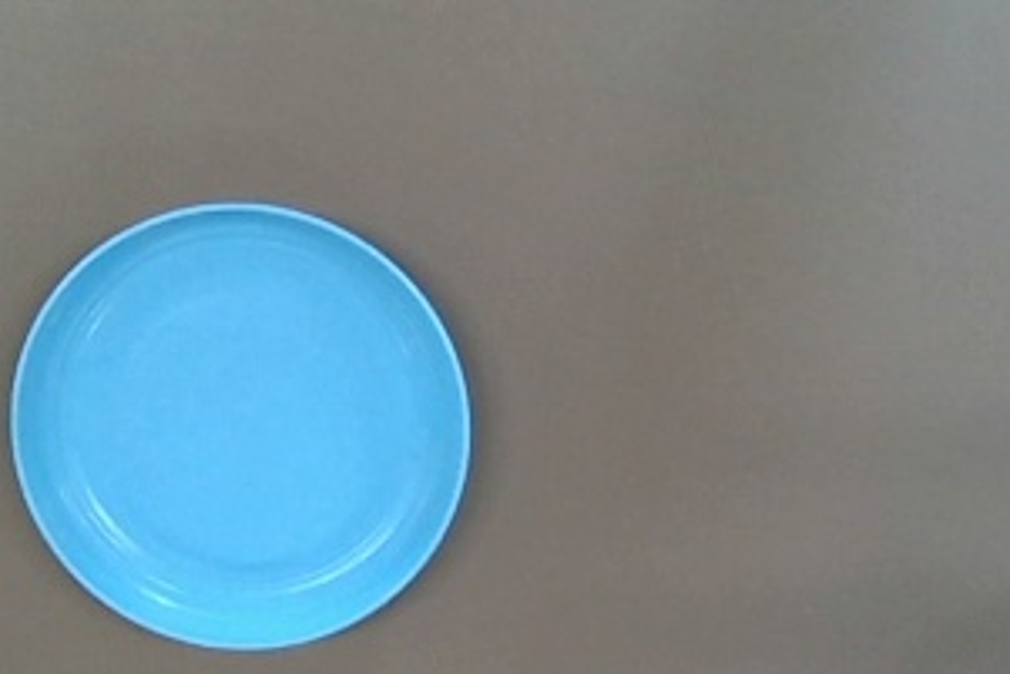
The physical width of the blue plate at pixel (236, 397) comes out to 7.9 inches.
